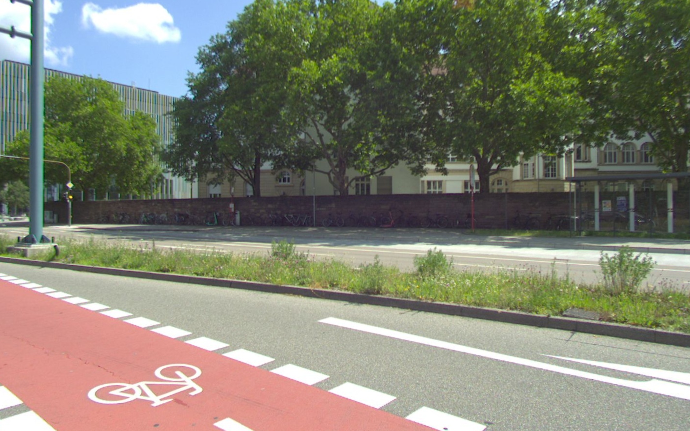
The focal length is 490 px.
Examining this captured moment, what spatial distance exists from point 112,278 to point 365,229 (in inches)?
941

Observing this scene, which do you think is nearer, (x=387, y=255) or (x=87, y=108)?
(x=387, y=255)

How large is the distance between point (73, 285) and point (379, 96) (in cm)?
2041

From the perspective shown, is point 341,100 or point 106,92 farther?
point 106,92

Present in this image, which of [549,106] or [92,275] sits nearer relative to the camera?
[92,275]

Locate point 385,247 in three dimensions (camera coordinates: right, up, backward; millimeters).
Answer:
(1715, -1327, -20714)

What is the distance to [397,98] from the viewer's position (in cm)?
2508

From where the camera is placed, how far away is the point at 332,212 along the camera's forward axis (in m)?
34.7

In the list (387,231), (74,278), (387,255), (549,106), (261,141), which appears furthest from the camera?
(261,141)

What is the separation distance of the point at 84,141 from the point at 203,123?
21.2m

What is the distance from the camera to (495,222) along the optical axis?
30341 mm

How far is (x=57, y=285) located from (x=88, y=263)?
2.07 m

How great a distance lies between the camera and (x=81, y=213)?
50.4 m

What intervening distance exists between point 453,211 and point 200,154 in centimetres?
1849

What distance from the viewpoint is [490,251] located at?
1852cm

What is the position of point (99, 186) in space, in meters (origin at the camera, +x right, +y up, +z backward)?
(-27.25, 3.07, -53.06)

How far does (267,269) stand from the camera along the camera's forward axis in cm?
862

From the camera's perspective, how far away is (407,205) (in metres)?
32.4

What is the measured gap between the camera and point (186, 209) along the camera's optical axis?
1643 inches

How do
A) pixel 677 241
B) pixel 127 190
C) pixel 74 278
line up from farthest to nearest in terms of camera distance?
pixel 127 190, pixel 677 241, pixel 74 278

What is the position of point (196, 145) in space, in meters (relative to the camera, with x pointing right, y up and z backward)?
(-10.44, 4.80, -33.71)

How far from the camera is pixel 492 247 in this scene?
65.2ft

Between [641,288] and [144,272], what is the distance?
8.36 meters
